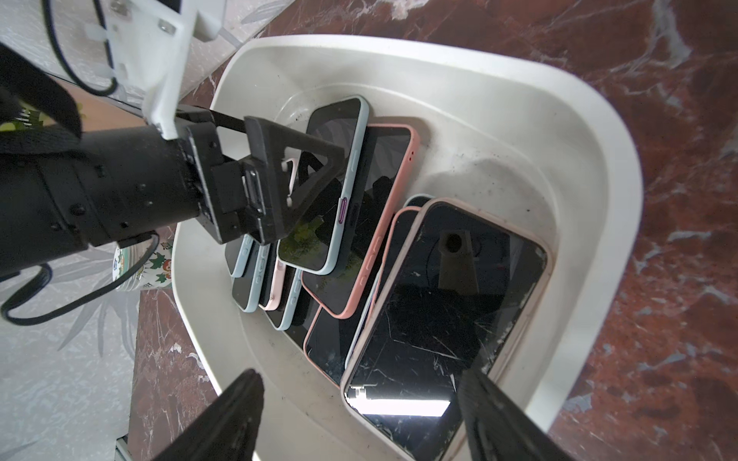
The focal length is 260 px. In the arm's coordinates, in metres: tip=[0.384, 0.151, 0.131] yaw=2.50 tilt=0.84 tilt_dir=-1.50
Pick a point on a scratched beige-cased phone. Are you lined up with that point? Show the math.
Scratched beige-cased phone: at (447, 304)
Going straight down, the gripper lands at: (441, 334)
Error right in the image: about 0.003 m
Error up in the image: about 0.017 m
Image right, in the arm's axes = (cos(yaw), sin(yaw)) = (cos(2.50), sin(2.50)) = (-0.801, 0.598)
Image up, in the arm's axes = (-sin(yaw), cos(yaw)) = (-0.598, -0.801)
Move = error right * image right + error up * image up = 0.003 * (-0.801, 0.598) + 0.017 * (-0.598, -0.801) = (-0.013, -0.012) m
New position = tip + move = (0.384, 0.151) + (-0.013, -0.012) = (0.371, 0.139) m
Length of the move = sqrt((-0.013)^2 + (-0.012)^2) = 0.018 m
Lined up (within 0.02 m)? 0.018 < 0.02, so yes
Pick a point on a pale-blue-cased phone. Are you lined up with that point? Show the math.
Pale-blue-cased phone: at (339, 119)
Going straight down, the gripper lands at: (441, 334)
Error right in the image: about -0.088 m
Error up in the image: about 0.164 m
Image right, in the arm's axes = (cos(yaw), sin(yaw)) = (cos(2.50), sin(2.50)) = (-0.801, 0.598)
Image up, in the arm's axes = (-sin(yaw), cos(yaw)) = (-0.598, -0.801)
Move = error right * image right + error up * image up = -0.088 * (-0.801, 0.598) + 0.164 * (-0.598, -0.801) = (-0.028, -0.184) m
New position = tip + move = (0.384, 0.151) + (-0.028, -0.184) = (0.356, -0.033) m
Length of the move = sqrt((-0.028)^2 + (-0.184)^2) = 0.186 m
Lined up (within 0.02 m)? 0.186 >= 0.02, so no
